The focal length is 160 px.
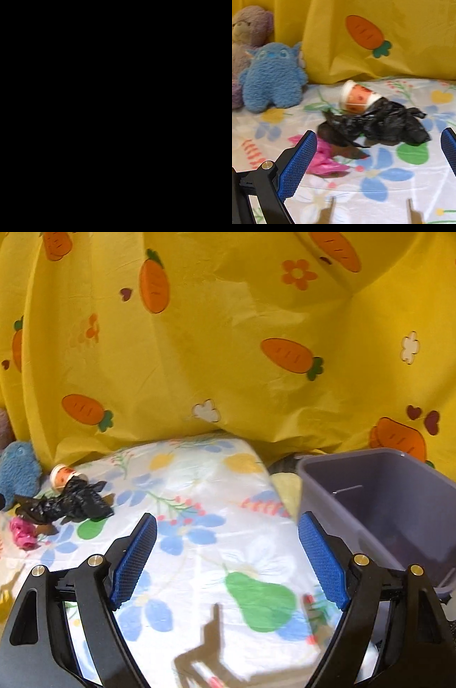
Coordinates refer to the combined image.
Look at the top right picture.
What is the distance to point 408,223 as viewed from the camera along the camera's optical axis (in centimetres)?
16.3

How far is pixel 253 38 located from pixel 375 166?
0.52 meters

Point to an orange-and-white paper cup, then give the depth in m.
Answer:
[359,97], 0.334 m

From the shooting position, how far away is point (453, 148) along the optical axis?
3.21 inches

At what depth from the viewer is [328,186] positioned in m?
0.23

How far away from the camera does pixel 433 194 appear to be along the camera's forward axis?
0.620ft

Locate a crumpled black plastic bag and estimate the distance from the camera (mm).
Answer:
(381,124), 279 mm

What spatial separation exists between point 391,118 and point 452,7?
0.32 meters

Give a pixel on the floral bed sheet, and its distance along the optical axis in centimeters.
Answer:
(408, 185), 21.4 centimeters

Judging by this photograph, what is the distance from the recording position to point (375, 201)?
0.20 metres

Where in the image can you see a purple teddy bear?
[237,50]

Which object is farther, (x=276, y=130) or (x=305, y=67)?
(x=305, y=67)

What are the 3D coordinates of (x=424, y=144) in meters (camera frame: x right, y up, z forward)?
(0.148, -0.066, 0.275)

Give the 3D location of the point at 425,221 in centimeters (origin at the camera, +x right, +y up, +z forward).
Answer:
(9.4, -15.0, 15.9)

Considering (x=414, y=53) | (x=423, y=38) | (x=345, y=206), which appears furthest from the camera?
(x=414, y=53)

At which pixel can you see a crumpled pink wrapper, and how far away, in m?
[325,161], 0.227 m

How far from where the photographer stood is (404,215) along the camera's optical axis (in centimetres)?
17.3

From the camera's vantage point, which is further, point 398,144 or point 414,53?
point 414,53

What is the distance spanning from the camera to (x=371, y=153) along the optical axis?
277mm

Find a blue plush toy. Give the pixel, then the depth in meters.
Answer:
[273,78], 0.380 meters

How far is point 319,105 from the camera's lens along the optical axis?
0.41 meters

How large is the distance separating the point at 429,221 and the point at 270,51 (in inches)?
19.70

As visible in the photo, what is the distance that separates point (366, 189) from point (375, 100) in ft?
0.57
